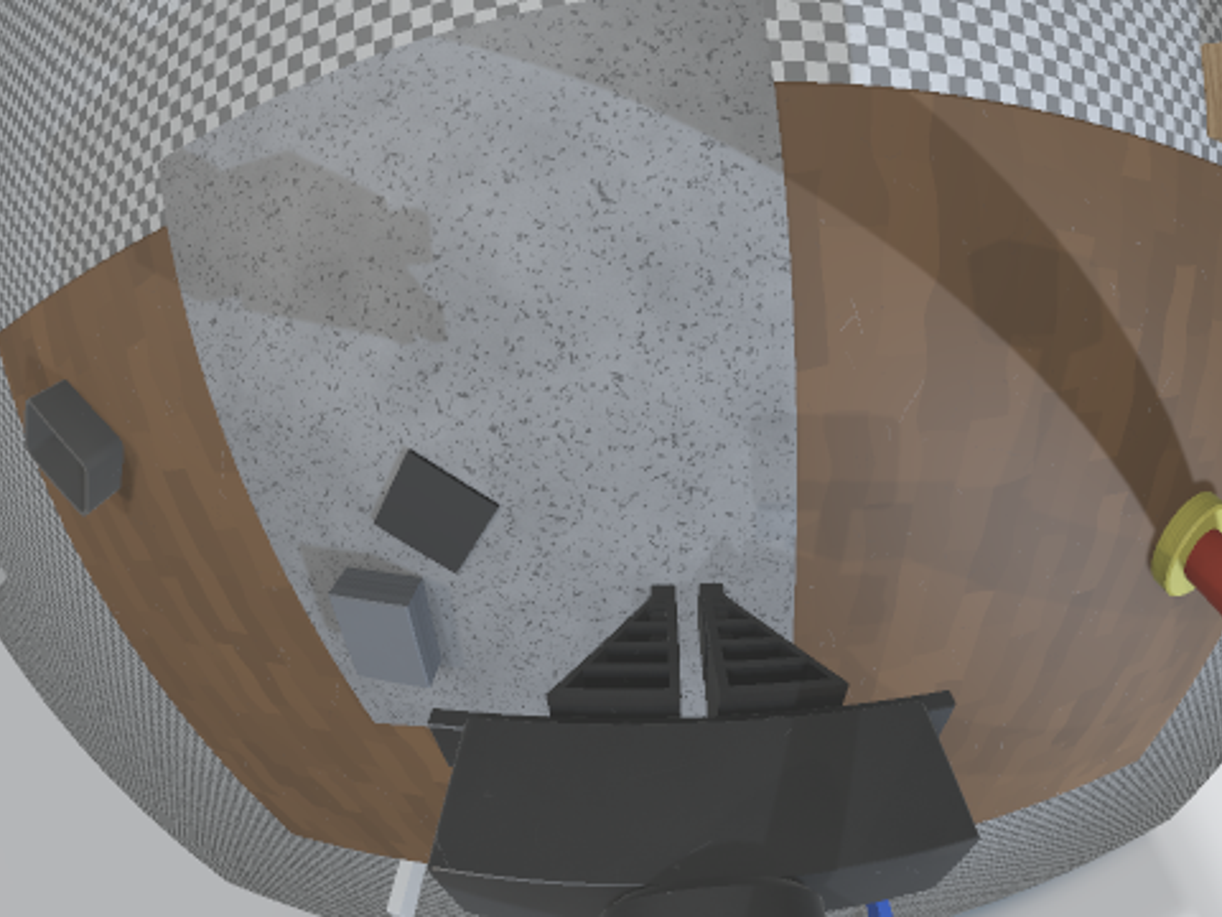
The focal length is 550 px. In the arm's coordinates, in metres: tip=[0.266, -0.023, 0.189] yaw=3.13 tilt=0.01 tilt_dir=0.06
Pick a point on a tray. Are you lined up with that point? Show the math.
Tray: at (82, 439)
Where the gripper would land: (675, 455)
Offset right in the picture ~ -0.405 m
Offset up in the picture ~ 0.027 m
Picture right, in the arm's axes = (cos(yaw), sin(yaw)) = (cos(3.13), sin(3.13)) = (-1.000, 0.012)
Picture up, in the arm's axes = (-sin(yaw), cos(yaw)) = (-0.012, -1.000)
Move = offset right * picture right + offset up * picture up = -0.405 * (-1.000, 0.012) + 0.027 * (-0.012, -1.000) = (0.405, -0.032) m
Goal = tip + move = (0.266, -0.023) + (0.405, -0.032) = (0.671, -0.055) m
Distance to move = sqrt(0.405**2 + (-0.032)**2) = 0.406 m
Lined up (within 0.02 m)? 0.406 >= 0.02, so no
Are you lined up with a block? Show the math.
Block: at (388, 625)
Where the gripper would land: (675, 455)
Offset right in the picture ~ -0.164 m
Offset up in the picture ~ -0.093 m
Picture right, in the arm's axes = (cos(yaw), sin(yaw)) = (cos(3.13), sin(3.13)) = (-1.000, 0.012)
Picture up, in the arm's axes = (-sin(yaw), cos(yaw)) = (-0.012, -1.000)
Move = offset right * picture right + offset up * picture up = -0.164 * (-1.000, 0.012) + (-0.093) * (-0.012, -1.000) = (0.165, 0.091) m
Goal = tip + move = (0.266, -0.023) + (0.165, 0.091) = (0.431, 0.068) m
Distance to move = sqrt(0.165**2 + 0.091**2) = 0.188 m
Lined up (within 0.02 m)? 0.188 >= 0.02, so no
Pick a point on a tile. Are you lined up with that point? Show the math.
Tile: at (434, 513)
Where the gripper would land: (675, 455)
Offset right in the picture ~ -0.129 m
Offset up in the picture ~ -0.031 m
Picture right, in the arm's axes = (cos(yaw), sin(yaw)) = (cos(3.13), sin(3.13)) = (-1.000, 0.012)
Picture up, in the arm's axes = (-sin(yaw), cos(yaw)) = (-0.012, -1.000)
Move = offset right * picture right + offset up * picture up = -0.129 * (-1.000, 0.012) + (-0.031) * (-0.012, -1.000) = (0.129, 0.029) m
Goal = tip + move = (0.266, -0.023) + (0.129, 0.029) = (0.395, 0.006) m
Distance to move = sqrt(0.129**2 + 0.029**2) = 0.132 m
Lined up (within 0.02 m)? 0.132 >= 0.02, so no
